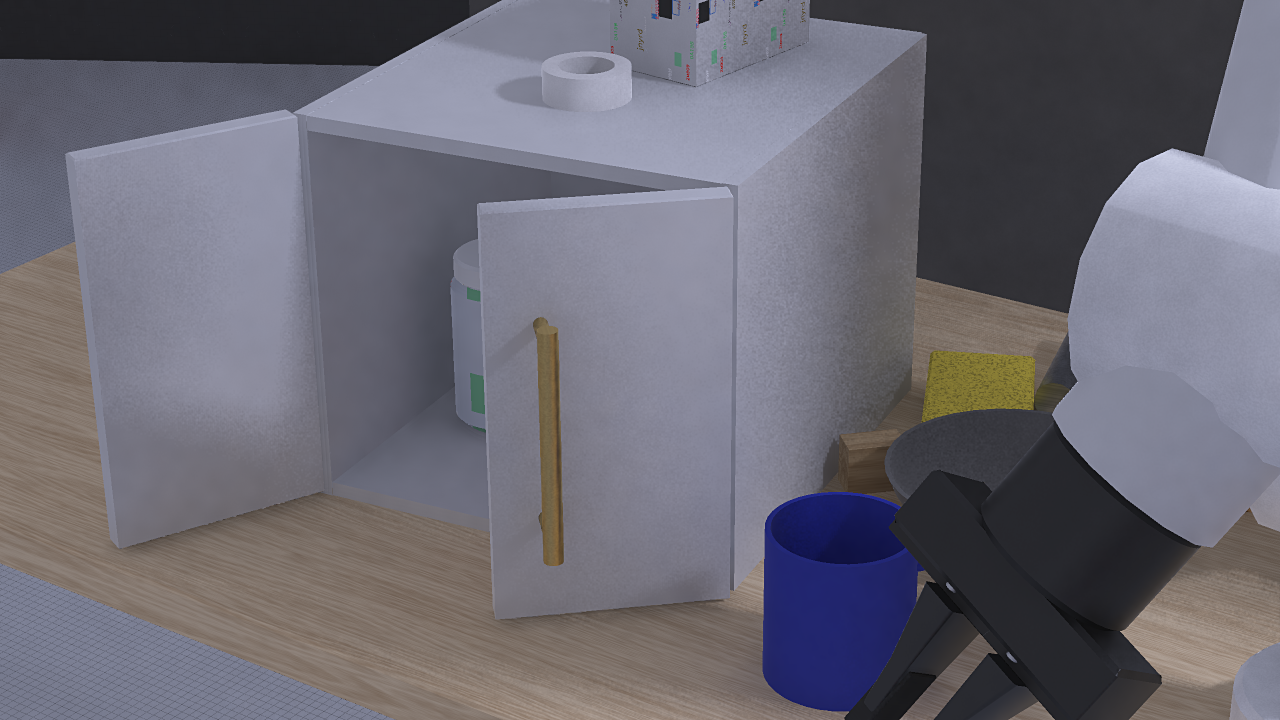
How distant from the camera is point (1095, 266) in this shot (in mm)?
773

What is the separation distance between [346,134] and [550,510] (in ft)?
0.822

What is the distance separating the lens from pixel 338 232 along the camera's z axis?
4.518 feet

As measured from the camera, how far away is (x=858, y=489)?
1.419 meters

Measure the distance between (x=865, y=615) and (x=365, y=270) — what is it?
1.308ft

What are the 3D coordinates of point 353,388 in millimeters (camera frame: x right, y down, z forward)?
(-172, 17, 1425)

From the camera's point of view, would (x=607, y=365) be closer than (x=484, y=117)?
Yes

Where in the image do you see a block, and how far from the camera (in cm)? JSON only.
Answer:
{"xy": [865, 461], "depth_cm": 141.2}

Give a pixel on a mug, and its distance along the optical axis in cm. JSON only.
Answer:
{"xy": [830, 604], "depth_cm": 118.5}

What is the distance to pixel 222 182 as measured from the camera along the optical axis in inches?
51.75

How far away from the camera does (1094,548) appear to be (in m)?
0.778

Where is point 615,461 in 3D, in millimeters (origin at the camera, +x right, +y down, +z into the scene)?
(-13, 54, 1260)

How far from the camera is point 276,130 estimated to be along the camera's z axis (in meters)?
1.321

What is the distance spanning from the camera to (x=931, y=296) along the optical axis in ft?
5.538

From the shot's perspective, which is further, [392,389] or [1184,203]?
[392,389]

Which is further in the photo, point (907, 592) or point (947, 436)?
point (947, 436)

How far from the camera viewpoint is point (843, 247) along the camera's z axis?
4.535 feet

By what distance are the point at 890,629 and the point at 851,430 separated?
0.897ft

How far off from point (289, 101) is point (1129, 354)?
3880 mm
